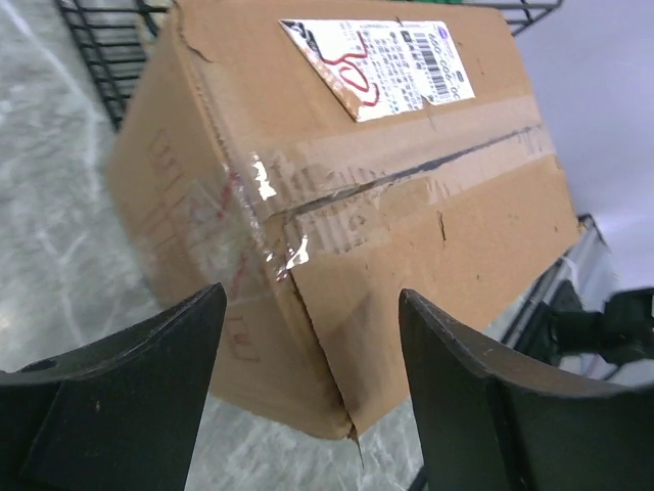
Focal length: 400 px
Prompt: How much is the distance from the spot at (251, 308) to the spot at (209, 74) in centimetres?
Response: 9.1 cm

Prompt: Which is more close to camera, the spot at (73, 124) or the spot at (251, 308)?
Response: the spot at (251, 308)

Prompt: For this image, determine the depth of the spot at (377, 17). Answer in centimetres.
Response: 20.7 cm

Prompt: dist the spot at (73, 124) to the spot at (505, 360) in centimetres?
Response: 31.9 cm

